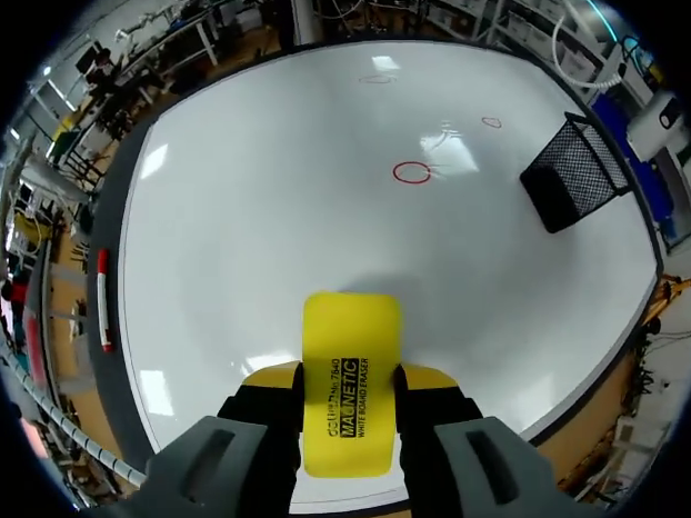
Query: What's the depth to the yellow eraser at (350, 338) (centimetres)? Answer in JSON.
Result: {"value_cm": 10.2}
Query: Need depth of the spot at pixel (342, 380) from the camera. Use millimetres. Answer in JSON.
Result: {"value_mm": 97}
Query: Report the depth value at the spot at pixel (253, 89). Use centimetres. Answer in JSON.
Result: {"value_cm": 25.3}
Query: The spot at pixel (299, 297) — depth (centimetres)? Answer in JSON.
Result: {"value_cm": 16.9}
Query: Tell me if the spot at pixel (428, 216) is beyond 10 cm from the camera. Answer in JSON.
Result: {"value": true}
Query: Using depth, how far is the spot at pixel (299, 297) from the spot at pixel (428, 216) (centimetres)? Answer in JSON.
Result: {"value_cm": 11.9}
